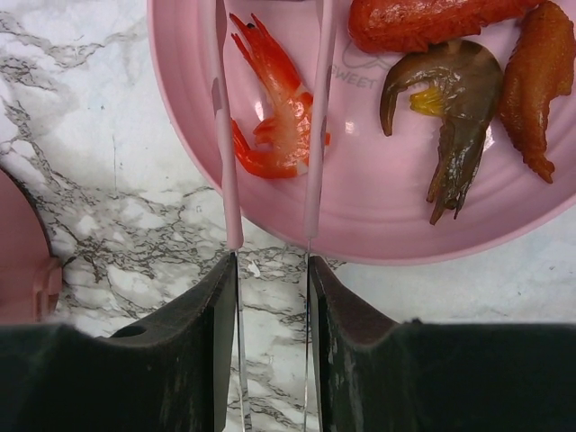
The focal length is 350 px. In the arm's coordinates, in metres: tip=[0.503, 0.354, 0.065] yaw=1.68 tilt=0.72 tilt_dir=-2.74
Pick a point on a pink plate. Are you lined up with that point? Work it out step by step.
Pink plate: at (374, 211)
Spot straight below the gripper: (299, 241)
Error right in the image: about 0.038 m
Error up in the image: about 0.018 m
Image right, in the arm's axes = (cos(yaw), sin(yaw)) = (cos(1.68), sin(1.68)) = (-0.109, 0.994)
Image up, in the arm's axes = (-sin(yaw), cos(yaw)) = (-0.994, -0.109)
Move = error right * image right + error up * image up = 0.038 * (-0.109, 0.994) + 0.018 * (-0.994, -0.109) = (-0.022, 0.036) m
Target = tip + move = (0.503, 0.354) + (-0.022, 0.036) = (0.481, 0.390) m
Length of the move = sqrt((-0.022)^2 + 0.036^2) = 0.042 m
Lined up (within 0.02 m)? 0.042 >= 0.02, so no
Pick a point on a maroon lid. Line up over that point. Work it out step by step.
Maroon lid: at (31, 274)
Spot straight below the gripper: (299, 241)
Error right in the image: about -0.161 m
Error up in the image: about -0.023 m
Image right, in the arm's axes = (cos(yaw), sin(yaw)) = (cos(1.68), sin(1.68)) = (-0.109, 0.994)
Image up, in the arm's axes = (-sin(yaw), cos(yaw)) = (-0.994, -0.109)
Move = error right * image right + error up * image up = -0.161 * (-0.109, 0.994) + (-0.023) * (-0.994, -0.109) = (0.040, -0.158) m
Target = tip + move = (0.503, 0.354) + (0.040, -0.158) = (0.543, 0.196) m
Length of the move = sqrt(0.040^2 + (-0.158)^2) = 0.163 m
Lined up before moving (within 0.02 m)? 0.163 >= 0.02, so no
